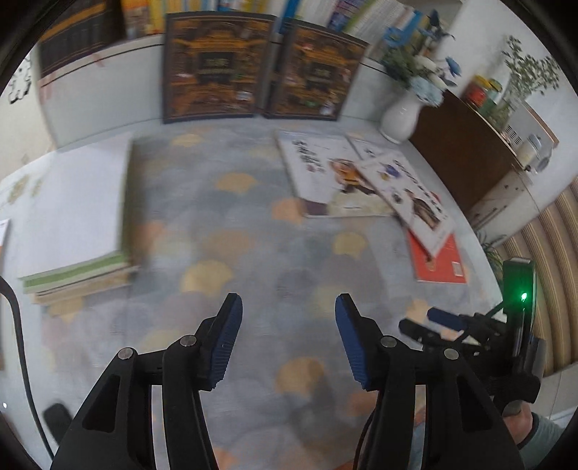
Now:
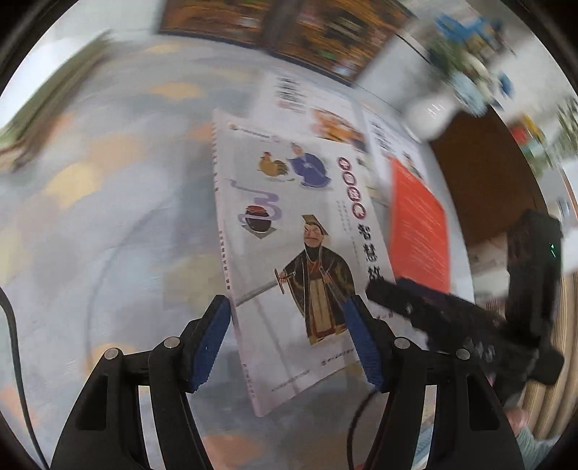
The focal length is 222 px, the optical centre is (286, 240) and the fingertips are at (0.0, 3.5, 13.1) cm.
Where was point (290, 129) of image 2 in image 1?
[325, 189]
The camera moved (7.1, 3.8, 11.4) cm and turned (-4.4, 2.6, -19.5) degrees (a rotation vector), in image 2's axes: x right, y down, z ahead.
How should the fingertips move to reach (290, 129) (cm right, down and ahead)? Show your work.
Match in image 1: (325, 189)
Lens distortion: too large to triangulate
Depth by eye ~ 22.5 cm
Right of the camera ~ 0.4 cm
Down from the camera ~ -12.3 cm
From the fingertips = (right, down, depth) - fingertips = (0.4, -12.3, 22.5) - (0.0, 3.5, 13.1) = (0.4, -15.8, 9.4) cm
Would closing now pinch that exact spot? no
